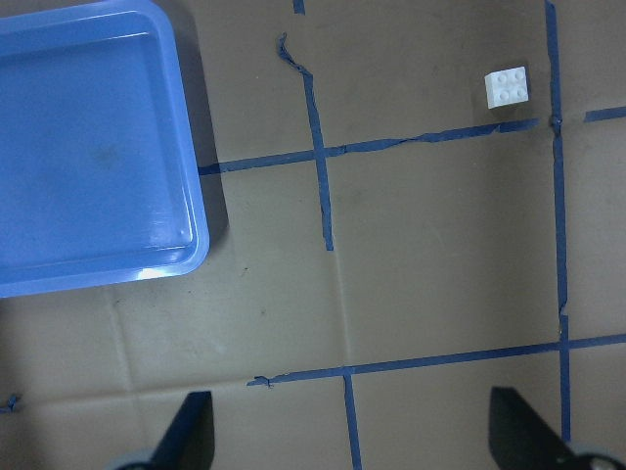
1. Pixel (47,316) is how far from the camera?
0.501 m
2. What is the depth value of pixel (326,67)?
0.444 m
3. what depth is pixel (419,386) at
0.505 m
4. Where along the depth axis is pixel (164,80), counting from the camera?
0.450 m
